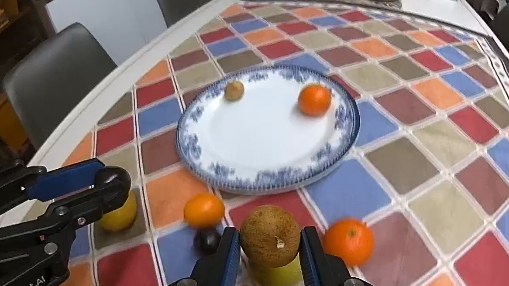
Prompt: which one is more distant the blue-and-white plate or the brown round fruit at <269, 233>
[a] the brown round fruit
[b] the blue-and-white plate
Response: b

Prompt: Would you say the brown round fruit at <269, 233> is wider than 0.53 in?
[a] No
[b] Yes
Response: b

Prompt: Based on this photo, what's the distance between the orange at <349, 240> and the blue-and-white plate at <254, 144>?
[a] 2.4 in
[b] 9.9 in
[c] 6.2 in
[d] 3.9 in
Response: c

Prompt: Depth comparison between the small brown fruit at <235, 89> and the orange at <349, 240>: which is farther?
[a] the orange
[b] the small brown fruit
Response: b

